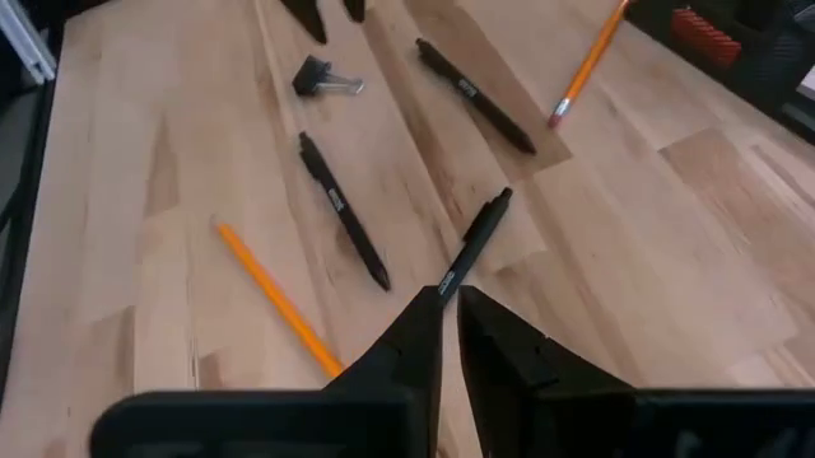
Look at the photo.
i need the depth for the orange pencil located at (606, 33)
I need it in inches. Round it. approximately 11 inches
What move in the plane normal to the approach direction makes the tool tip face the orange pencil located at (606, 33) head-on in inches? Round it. right: 5 inches, up: 3 inches
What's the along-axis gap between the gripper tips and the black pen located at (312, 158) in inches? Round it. approximately 8 inches
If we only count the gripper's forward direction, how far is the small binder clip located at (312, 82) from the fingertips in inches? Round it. approximately 10 inches
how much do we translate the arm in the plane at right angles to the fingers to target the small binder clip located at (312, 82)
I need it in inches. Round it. left: 4 inches, up: 2 inches
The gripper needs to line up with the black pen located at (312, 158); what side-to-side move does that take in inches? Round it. left: 3 inches
